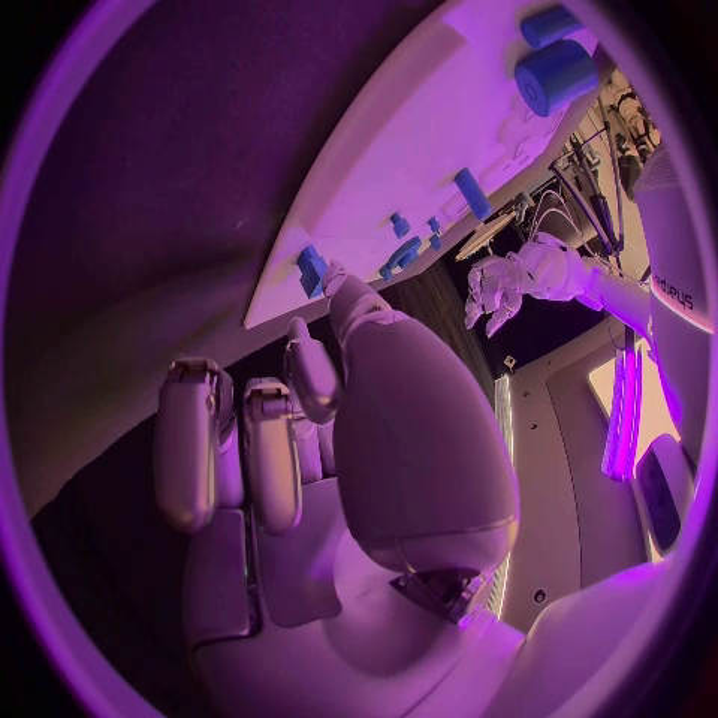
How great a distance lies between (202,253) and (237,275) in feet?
0.121

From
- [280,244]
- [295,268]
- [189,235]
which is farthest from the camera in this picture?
[295,268]

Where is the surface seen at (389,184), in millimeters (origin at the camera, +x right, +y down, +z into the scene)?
(22, -86, 105)

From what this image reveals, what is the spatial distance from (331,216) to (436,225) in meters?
0.211

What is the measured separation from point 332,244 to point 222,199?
0.100m

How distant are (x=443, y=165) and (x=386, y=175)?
0.057m

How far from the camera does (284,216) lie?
0.339ft

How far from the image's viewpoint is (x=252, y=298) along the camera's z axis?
15.6cm

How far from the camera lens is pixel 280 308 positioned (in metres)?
0.206

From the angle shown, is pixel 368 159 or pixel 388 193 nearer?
pixel 368 159

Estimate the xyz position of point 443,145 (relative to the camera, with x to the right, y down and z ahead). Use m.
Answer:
(0.056, -0.106, 0.090)

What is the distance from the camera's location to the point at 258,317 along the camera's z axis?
0.184 m

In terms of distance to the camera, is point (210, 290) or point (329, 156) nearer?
point (329, 156)

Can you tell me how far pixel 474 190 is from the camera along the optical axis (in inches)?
5.18

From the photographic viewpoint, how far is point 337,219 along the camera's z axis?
0.109m

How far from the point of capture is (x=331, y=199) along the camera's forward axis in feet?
0.298

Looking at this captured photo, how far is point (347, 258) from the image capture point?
0.195 m

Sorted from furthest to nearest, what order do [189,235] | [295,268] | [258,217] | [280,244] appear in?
[295,268]
[280,244]
[258,217]
[189,235]

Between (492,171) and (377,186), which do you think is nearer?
(377,186)

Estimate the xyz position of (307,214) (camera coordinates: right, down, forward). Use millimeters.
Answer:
(-26, -65, 101)

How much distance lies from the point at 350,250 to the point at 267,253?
3.47 inches

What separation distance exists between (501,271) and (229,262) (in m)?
0.433

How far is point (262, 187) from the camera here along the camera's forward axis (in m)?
0.076
